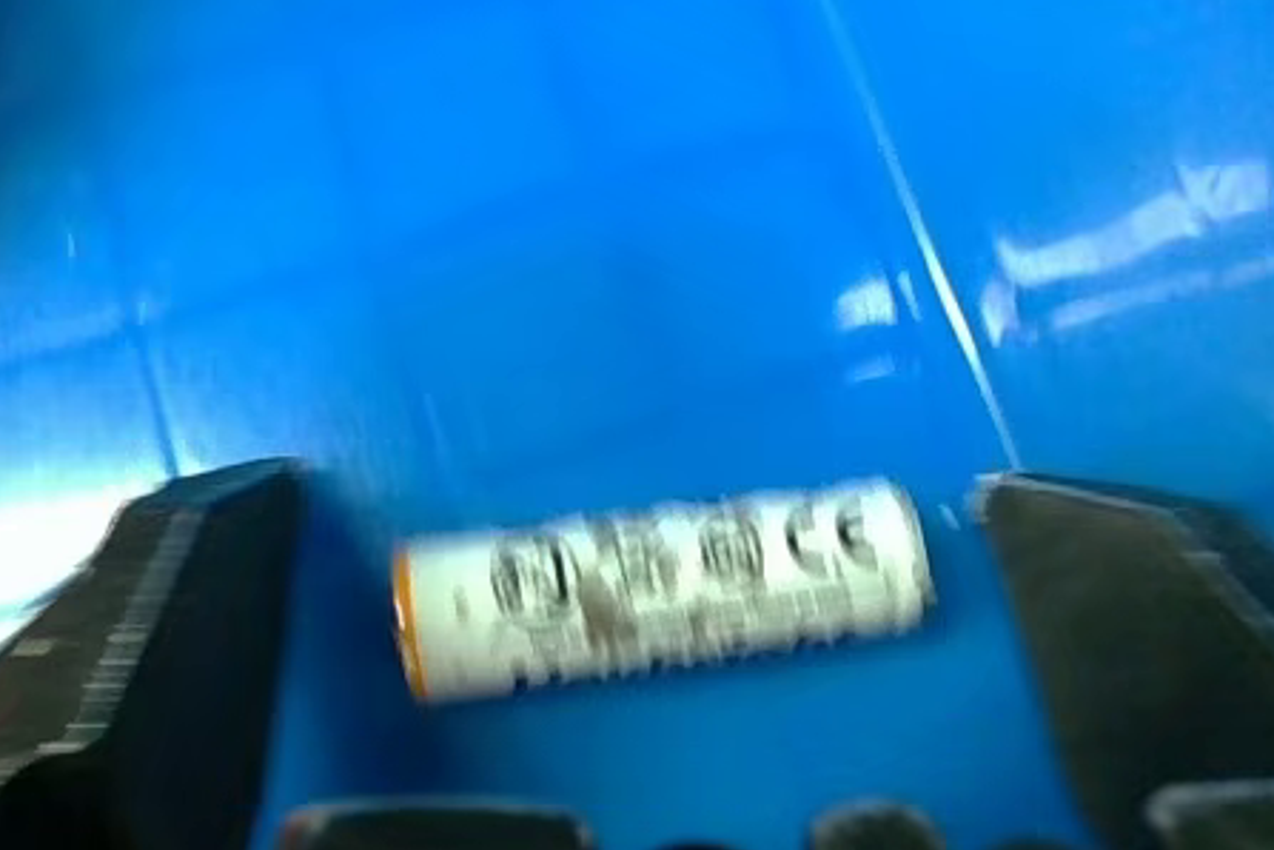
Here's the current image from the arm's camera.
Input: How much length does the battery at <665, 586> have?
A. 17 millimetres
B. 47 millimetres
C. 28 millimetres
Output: B
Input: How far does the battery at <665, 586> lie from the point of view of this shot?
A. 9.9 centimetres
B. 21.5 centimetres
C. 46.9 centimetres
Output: A
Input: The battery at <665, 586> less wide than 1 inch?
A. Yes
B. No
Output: A
